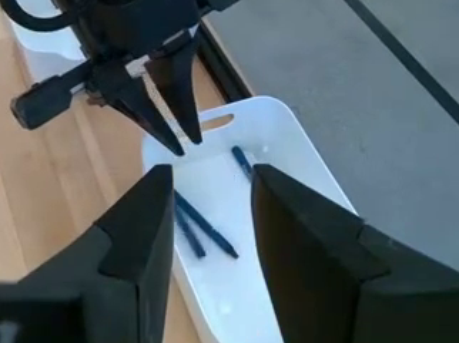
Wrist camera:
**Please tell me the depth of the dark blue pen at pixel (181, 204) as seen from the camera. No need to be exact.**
42 centimeters

